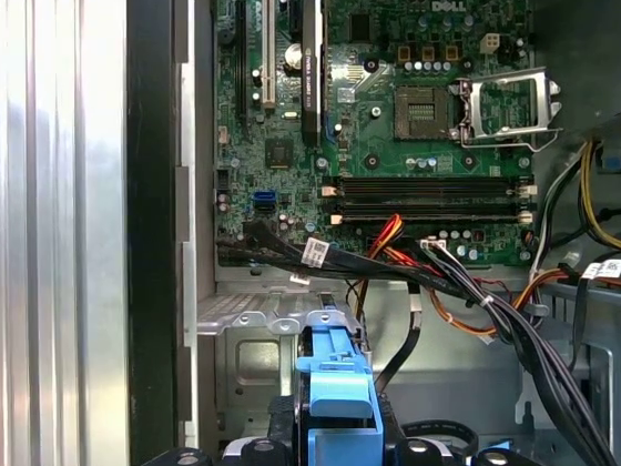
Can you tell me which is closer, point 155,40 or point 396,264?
point 155,40

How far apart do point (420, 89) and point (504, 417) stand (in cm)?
27.1

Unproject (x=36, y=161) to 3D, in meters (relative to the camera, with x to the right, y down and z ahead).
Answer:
(-0.221, -0.058, 0.352)

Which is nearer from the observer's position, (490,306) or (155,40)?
(155,40)

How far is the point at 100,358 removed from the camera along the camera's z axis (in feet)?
1.151

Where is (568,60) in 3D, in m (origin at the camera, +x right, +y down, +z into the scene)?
(0.180, -0.120, 0.305)

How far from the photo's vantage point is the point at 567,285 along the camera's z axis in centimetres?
29.1

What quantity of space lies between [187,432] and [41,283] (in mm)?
238

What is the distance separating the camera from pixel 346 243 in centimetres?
33.6

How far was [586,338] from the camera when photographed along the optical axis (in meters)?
0.274

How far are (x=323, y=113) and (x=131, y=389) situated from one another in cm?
19.0

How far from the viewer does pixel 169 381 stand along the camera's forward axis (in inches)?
7.05

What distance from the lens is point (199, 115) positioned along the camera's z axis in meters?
0.299

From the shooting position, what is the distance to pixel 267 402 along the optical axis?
1.144ft

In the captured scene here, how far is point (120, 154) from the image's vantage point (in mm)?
353

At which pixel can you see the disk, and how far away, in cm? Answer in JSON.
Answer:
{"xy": [337, 399], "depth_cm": 12.2}

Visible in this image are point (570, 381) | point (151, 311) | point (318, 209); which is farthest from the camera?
point (318, 209)

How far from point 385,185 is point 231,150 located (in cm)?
12.0
